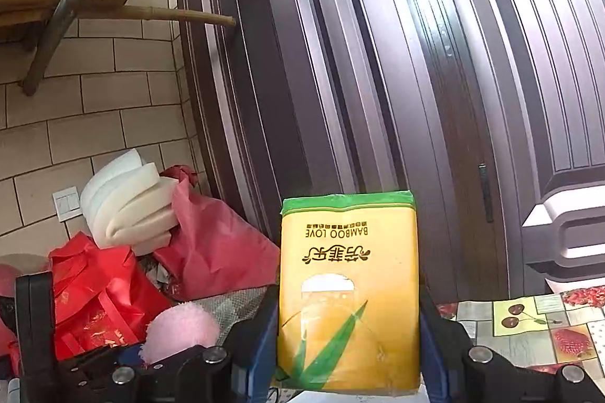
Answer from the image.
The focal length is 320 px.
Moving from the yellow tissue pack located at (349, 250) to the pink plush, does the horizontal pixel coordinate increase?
no
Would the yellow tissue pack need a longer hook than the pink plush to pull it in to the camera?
no
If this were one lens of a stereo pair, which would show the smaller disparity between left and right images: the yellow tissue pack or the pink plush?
the pink plush
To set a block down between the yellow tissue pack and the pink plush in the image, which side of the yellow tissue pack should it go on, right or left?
left
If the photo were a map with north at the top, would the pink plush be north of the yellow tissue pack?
no
